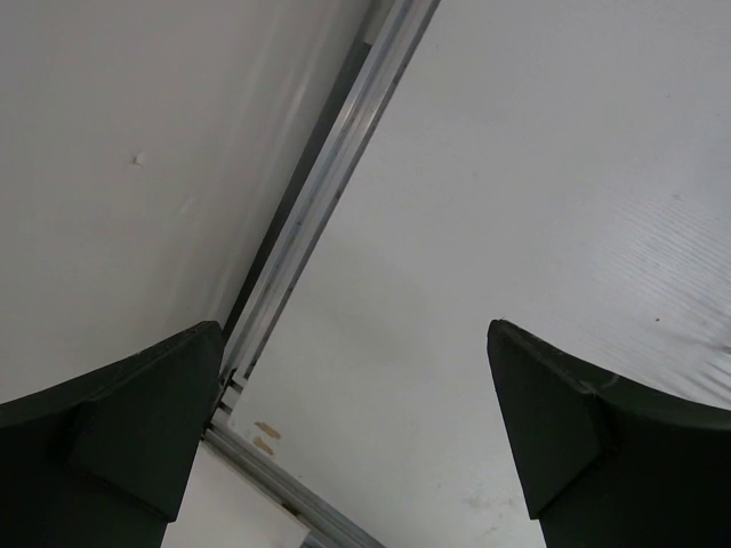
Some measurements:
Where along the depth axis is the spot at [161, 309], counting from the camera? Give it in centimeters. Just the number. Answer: 42.2
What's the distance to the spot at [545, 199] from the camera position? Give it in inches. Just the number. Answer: 14.7
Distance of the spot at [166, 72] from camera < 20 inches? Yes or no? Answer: yes
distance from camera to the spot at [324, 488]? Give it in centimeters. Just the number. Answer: 44.4
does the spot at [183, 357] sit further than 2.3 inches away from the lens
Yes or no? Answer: yes
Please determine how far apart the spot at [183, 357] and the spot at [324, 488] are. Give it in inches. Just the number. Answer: 14.8
